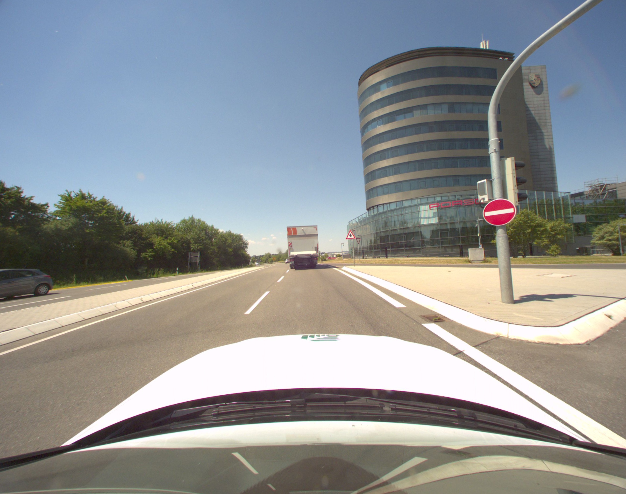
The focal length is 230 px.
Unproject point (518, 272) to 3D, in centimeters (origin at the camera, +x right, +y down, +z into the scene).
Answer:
(980, 129, 1139)

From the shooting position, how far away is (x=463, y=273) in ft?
37.9

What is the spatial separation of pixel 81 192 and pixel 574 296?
141ft

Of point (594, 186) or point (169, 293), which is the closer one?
point (169, 293)

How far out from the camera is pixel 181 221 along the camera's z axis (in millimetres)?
52711

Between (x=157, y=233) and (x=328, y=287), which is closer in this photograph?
(x=328, y=287)

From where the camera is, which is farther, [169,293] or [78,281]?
[78,281]

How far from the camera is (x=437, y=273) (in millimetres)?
11711

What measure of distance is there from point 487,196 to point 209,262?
189ft

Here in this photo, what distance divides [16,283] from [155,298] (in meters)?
8.92

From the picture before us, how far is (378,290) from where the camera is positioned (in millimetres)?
8136

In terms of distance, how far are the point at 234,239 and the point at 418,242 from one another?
57.1 m

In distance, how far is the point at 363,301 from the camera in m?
6.55

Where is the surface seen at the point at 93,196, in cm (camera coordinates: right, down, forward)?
(-2835, -614, 2960)

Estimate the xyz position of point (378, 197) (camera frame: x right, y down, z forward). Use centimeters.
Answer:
(1249, -980, 4804)

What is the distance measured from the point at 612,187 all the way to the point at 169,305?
262 ft

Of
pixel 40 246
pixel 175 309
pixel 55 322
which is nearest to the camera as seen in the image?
pixel 55 322

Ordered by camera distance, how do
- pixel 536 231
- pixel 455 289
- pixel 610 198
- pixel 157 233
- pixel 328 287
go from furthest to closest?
1. pixel 610 198
2. pixel 157 233
3. pixel 536 231
4. pixel 328 287
5. pixel 455 289

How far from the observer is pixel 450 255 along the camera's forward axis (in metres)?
34.2

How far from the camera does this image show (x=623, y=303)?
521 cm

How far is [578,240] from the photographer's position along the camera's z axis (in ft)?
135

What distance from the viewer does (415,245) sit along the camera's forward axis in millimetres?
36614

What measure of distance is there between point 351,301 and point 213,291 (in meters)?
5.93
